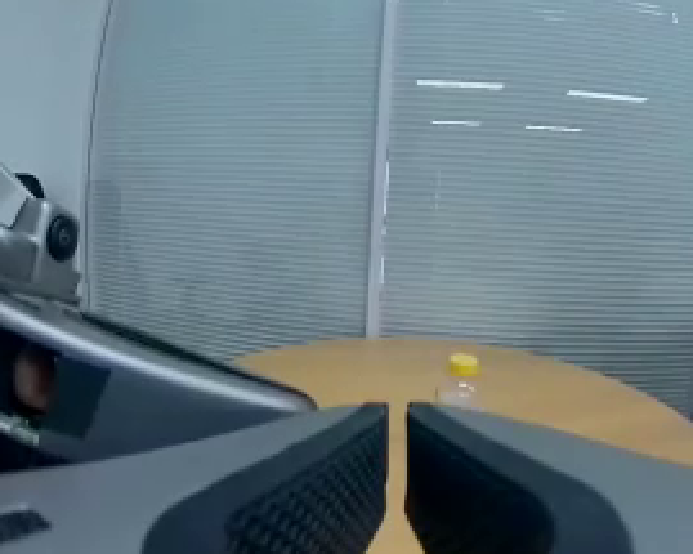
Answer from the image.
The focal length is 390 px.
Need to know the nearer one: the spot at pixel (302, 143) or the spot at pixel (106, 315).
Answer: the spot at pixel (302, 143)
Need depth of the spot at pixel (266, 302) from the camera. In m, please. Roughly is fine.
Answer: 1.3 m
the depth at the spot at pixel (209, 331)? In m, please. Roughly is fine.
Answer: 1.3 m
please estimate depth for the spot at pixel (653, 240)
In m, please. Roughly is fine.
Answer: 1.0 m
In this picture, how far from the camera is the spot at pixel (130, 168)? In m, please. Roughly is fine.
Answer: 1.3 m
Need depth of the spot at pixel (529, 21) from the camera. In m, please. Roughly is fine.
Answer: 0.9 m
